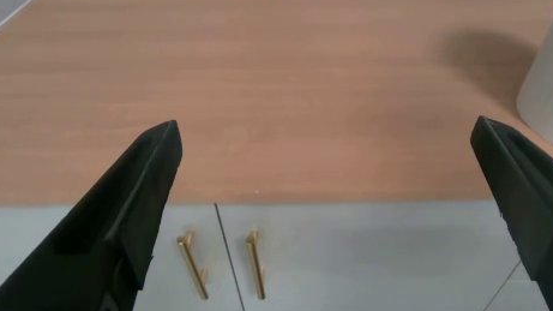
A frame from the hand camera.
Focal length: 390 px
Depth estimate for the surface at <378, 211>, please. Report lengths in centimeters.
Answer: roughly 41.5 cm
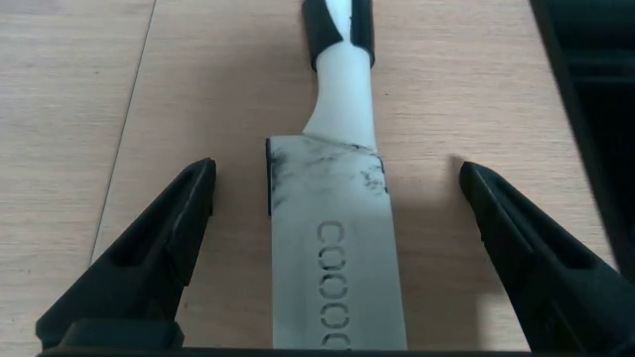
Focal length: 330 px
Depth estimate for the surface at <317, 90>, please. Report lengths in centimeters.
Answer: roughly 16.0 cm
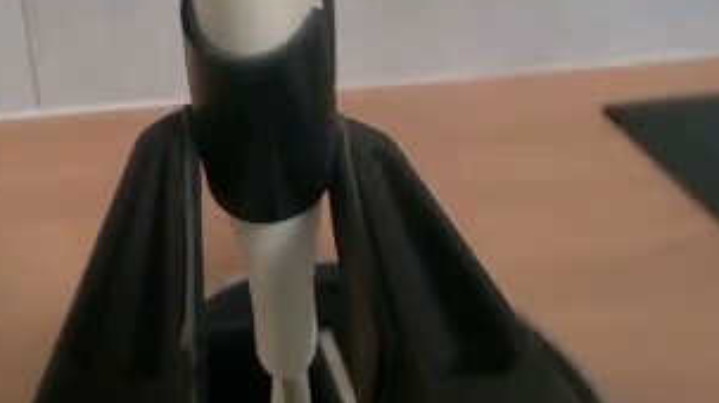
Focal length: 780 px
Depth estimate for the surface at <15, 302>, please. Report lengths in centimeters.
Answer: roughly 48.0 cm
